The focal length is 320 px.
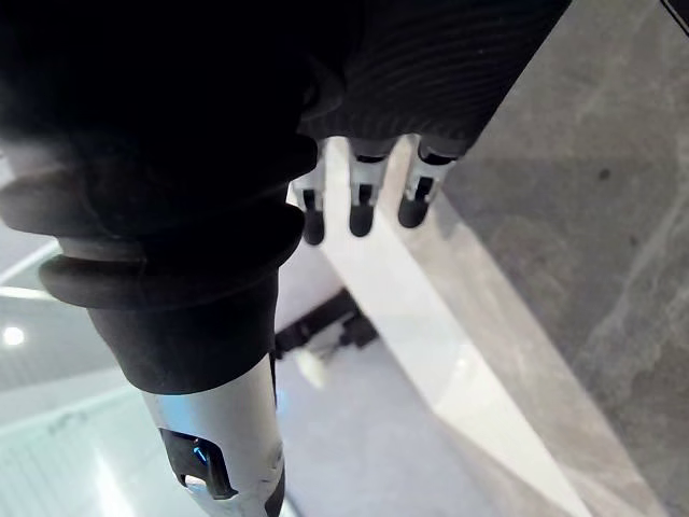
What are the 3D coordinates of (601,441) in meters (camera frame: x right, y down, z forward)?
(0.119, 0.074, 0.146)

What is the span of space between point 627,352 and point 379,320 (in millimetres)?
380

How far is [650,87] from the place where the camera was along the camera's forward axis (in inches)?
6.44

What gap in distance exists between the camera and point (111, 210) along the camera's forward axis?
0.04 meters

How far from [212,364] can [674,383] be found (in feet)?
0.67

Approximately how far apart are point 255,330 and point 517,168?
149 millimetres

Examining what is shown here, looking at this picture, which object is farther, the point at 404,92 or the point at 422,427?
the point at 422,427

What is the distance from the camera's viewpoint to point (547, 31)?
6.4 centimetres

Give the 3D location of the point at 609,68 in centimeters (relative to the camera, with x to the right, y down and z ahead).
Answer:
(13.9, -10.6, 16.3)

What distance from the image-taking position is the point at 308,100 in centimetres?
6.1

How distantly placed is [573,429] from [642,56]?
192 mm

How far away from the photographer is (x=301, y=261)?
625mm

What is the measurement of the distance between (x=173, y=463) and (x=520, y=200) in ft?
0.55

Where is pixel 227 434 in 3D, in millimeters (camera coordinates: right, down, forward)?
(-25, 36, 74)

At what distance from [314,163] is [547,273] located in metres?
0.14

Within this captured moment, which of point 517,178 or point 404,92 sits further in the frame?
point 517,178

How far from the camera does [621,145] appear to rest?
0.523ft

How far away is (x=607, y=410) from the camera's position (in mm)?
147

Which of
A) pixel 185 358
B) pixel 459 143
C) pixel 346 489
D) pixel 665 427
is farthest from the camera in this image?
pixel 346 489

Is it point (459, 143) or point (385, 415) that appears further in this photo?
point (385, 415)

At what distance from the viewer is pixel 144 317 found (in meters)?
0.06

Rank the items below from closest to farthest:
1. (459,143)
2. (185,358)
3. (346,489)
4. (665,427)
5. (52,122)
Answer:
(52,122), (185,358), (459,143), (665,427), (346,489)

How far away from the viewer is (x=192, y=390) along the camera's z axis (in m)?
0.07
